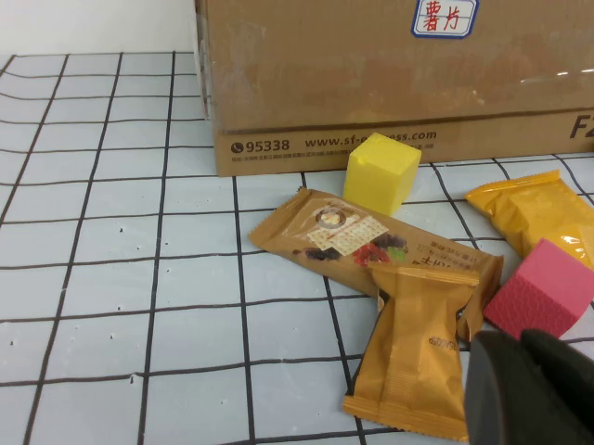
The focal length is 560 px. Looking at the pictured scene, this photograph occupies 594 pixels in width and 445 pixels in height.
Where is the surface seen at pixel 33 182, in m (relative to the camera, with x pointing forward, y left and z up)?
(0.388, 0.178, 0.033)

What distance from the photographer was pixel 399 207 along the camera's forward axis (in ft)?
1.244

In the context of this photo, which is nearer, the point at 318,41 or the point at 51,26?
the point at 318,41

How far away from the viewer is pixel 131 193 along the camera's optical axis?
0.381 metres

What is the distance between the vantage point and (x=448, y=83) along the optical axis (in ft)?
1.214

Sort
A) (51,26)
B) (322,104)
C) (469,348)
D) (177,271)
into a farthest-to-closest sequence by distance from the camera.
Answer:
(51,26) > (322,104) > (177,271) > (469,348)

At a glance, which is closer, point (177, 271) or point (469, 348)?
point (469, 348)

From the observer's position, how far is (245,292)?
317 millimetres

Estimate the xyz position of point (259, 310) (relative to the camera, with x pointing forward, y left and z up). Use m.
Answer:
(0.307, 0.019, -0.044)

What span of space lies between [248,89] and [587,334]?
23.9cm

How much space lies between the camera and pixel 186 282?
32.1 centimetres

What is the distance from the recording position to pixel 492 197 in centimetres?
36.4

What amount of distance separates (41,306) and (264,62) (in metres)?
0.188

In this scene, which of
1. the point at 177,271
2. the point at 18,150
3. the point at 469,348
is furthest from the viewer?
the point at 18,150

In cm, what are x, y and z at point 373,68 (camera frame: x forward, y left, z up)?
(35.2, -5.0, 10.2)

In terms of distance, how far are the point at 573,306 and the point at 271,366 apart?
14.7 centimetres

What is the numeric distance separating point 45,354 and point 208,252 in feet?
0.343

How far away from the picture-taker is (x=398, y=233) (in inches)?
13.25

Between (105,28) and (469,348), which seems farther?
(105,28)

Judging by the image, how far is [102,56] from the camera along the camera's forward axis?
1.777 ft

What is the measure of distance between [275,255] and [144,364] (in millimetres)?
102

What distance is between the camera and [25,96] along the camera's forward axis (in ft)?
1.558

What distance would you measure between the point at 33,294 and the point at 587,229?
316 millimetres
